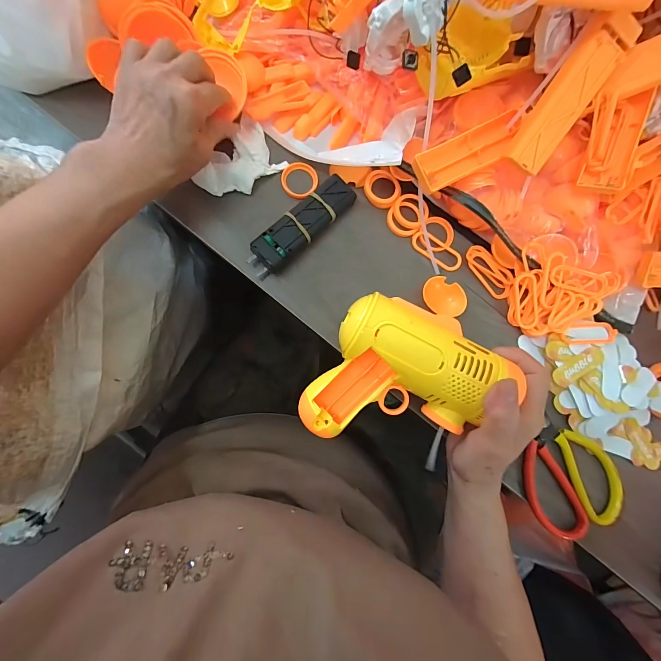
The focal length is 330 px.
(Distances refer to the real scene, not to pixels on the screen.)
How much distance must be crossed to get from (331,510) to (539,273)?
0.946ft

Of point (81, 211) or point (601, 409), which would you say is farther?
point (601, 409)

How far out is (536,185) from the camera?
0.313 meters

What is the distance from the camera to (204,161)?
0.272 m

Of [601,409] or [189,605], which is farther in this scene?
[601,409]

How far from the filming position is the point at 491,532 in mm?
275

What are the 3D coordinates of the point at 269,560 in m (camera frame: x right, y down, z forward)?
(-0.034, 0.126, 0.187)

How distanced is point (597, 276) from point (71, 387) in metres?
0.486

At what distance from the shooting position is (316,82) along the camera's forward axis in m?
0.321

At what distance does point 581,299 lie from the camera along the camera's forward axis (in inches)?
12.19

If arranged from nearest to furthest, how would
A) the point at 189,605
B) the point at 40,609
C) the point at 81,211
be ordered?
the point at 40,609
the point at 189,605
the point at 81,211

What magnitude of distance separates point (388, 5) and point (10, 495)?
463 millimetres

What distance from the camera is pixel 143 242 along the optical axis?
337mm

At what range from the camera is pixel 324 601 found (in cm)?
18.3

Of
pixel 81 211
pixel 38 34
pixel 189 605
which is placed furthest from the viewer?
pixel 38 34

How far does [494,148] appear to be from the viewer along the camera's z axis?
282mm

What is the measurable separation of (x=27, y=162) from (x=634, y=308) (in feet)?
1.776

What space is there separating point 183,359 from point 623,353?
51.9cm

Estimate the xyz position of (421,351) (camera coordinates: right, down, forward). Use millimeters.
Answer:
(66, 15, 243)

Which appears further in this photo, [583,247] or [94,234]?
[583,247]

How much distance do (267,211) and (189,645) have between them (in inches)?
11.89

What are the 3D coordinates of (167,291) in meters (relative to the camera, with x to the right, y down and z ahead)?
(-0.183, -0.045, 0.371)

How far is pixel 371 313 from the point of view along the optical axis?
0.241 meters
